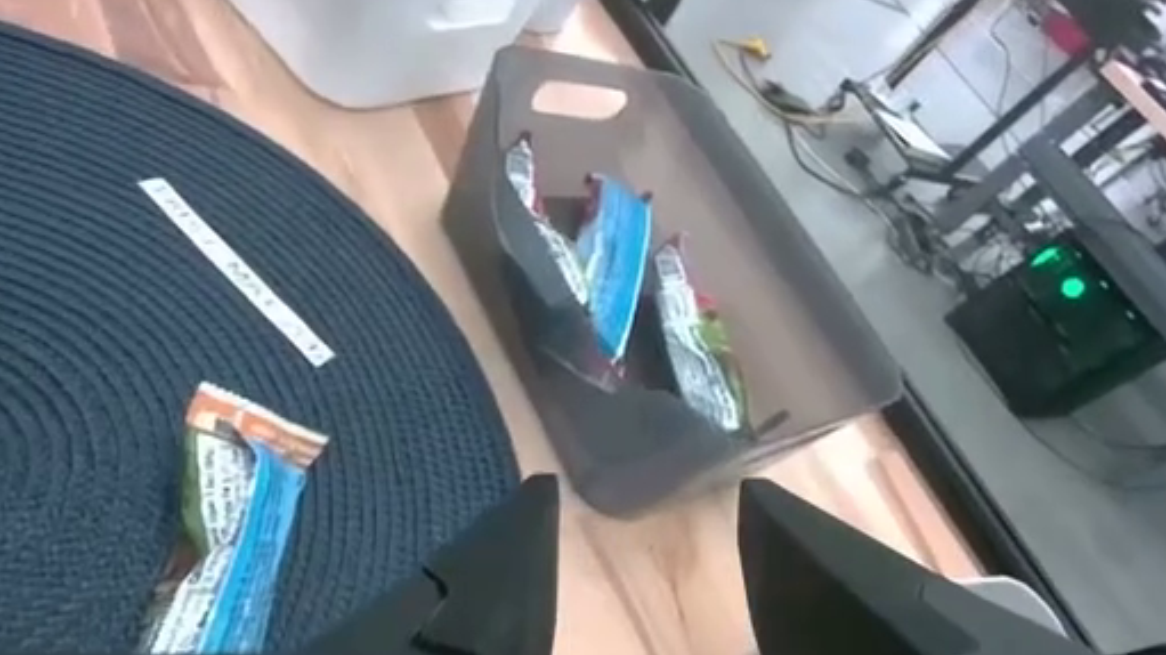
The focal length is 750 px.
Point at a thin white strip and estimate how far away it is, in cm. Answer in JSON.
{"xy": [156, 188], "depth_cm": 27.7}
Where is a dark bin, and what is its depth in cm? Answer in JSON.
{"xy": [642, 450], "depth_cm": 27.2}
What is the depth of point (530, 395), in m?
0.315
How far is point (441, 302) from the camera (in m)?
0.319
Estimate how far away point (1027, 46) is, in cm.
318.9
